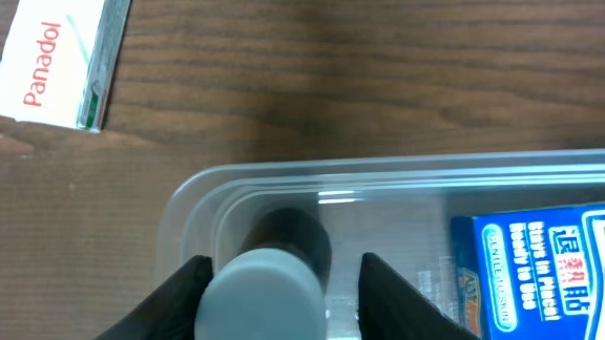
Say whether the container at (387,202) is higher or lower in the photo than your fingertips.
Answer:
higher
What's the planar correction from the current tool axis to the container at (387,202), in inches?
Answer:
2.4 right / 1.4 down
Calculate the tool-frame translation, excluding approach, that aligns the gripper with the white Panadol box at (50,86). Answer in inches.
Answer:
4.7 left / 1.0 up
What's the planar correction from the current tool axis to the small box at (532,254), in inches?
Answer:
4.5 right / 1.4 down
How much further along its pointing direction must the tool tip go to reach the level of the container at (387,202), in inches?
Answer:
3.4
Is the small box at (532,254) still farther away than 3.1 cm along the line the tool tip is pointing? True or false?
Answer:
true
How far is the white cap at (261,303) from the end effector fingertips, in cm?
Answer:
2.2
